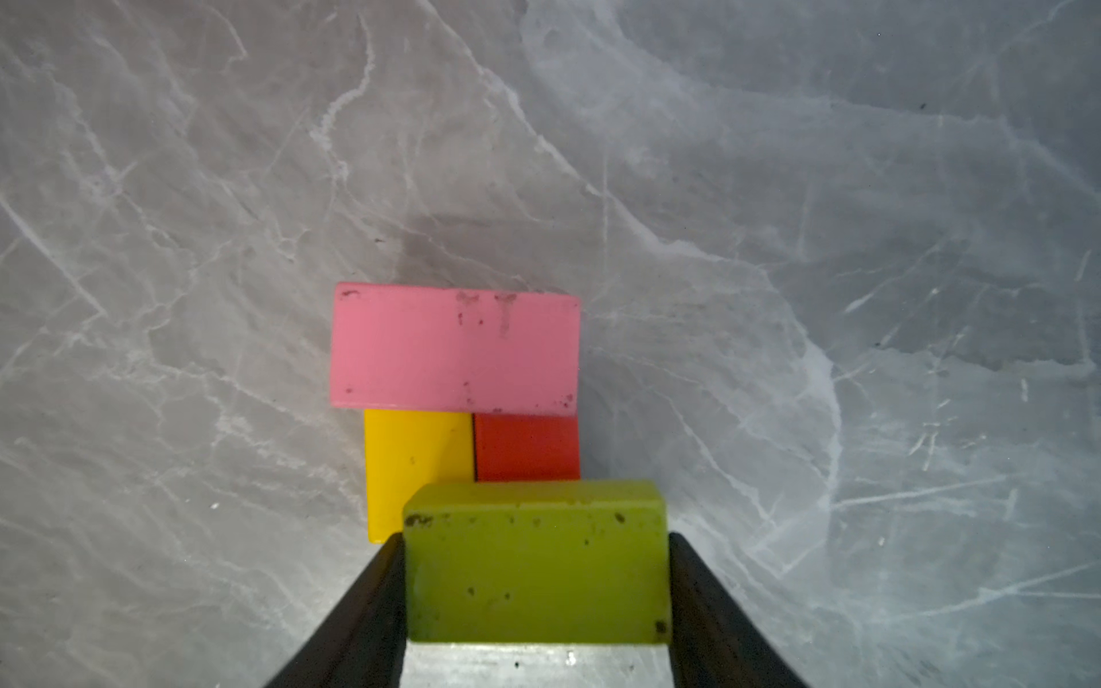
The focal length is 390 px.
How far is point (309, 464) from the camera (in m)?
0.121
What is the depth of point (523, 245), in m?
0.126
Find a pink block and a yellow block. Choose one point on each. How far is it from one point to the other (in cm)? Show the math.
Pink block: at (430, 350), depth ≈ 9.3 cm
Yellow block: at (418, 445), depth ≈ 10.8 cm
Difference across the image ≈ 2.7 cm
Depth difference = 10.8 − 9.3 = 1.5 cm
Distance = √(difference across the image² + depth difference²) = √(2.7² + 1.5²) = 3.1 cm
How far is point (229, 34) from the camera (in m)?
0.121
